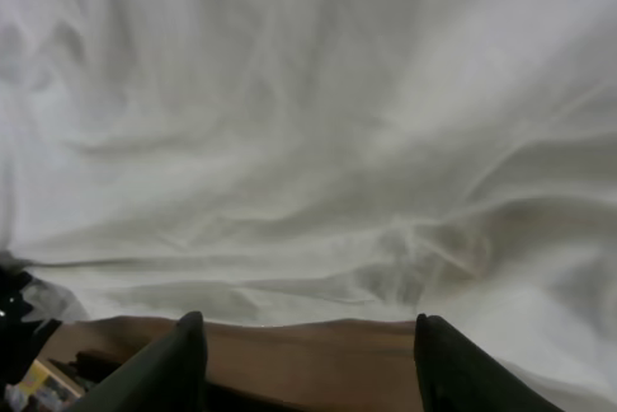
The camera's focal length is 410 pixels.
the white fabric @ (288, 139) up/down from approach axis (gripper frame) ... 0.028 metres up
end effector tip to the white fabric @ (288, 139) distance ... 0.063 metres
